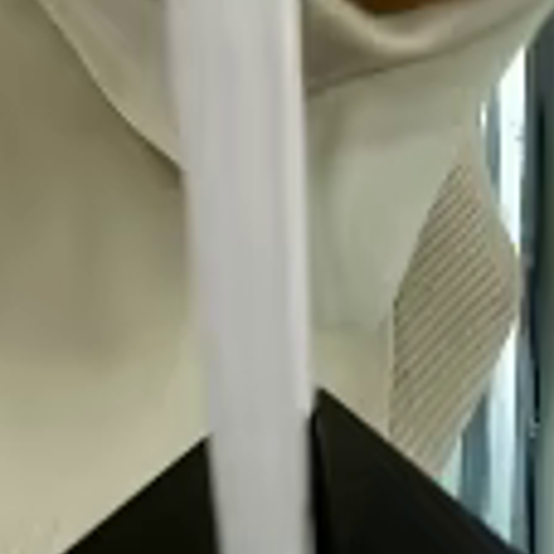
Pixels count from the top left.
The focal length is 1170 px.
depth at point (536, 133) = 347 mm
camera depth of point (89, 434) = 288 mm
depth gap point (454, 473) vs point (177, 430) = 45 mm
farthest of point (99, 201) and point (541, 425) = point (541, 425)
camera range to point (425, 332) = 314 mm
